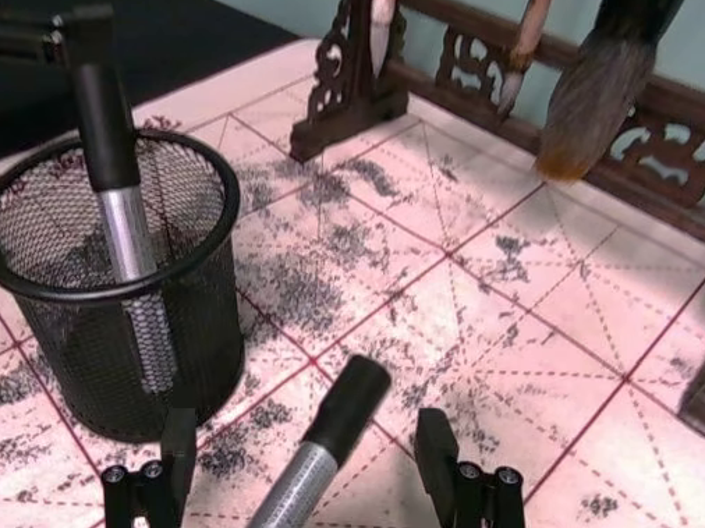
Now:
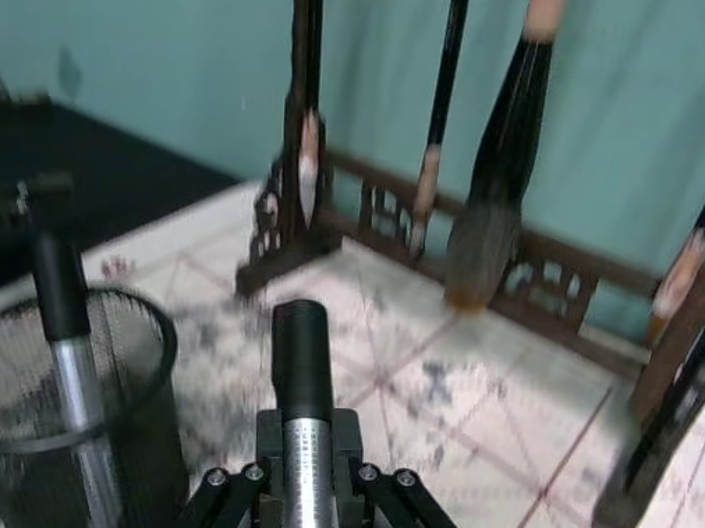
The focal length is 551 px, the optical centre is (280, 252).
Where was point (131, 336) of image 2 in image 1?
[184, 188]
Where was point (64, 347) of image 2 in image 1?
[113, 197]
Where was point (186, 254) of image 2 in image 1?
[235, 114]
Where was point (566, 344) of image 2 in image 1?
[672, 221]
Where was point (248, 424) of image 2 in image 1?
[305, 291]
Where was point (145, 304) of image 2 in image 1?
[202, 154]
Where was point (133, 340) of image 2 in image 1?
[185, 193]
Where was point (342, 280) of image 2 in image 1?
[406, 147]
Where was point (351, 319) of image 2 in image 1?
[417, 188]
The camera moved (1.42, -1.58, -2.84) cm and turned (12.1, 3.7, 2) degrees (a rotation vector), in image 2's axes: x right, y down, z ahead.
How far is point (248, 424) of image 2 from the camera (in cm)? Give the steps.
Match in image 1: (305, 291)
Lens distortion: small
With the camera's turn undone = (305, 291) rotated by (-12.1, -3.7, -2) degrees = (273, 411)
Shift in x = 273 − 248 = 25 px
Pixels from centre = 273 − 280 = -7 px
Depth = (focal length × move right − pixels from centre × move ahead) ÷ shift = (551 × 1.42 − (-7) × (-2.84)) ÷ 25 = (782.42 − 19.88) ÷ 25 = 762.54 ÷ 25 = 30.5 cm
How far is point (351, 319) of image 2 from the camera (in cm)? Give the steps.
Match in image 1: (417, 188)
Lens distortion: small
With the camera's turn undone = (417, 188) rotated by (-12.1, -3.7, -2) degrees = (379, 301)
Shift in x = 379 − 351 = 28 px
Pixels from centre = 379 − 280 = 99 px
Depth = (focal length × move right − pixels from centre × move ahead) ÷ shift = (551 × 1.42 − 99 × (-2.84)) ÷ 28 = (782.42 − (-281.16)) ÷ 28 = 1063.58 ÷ 28 = 38.0 cm
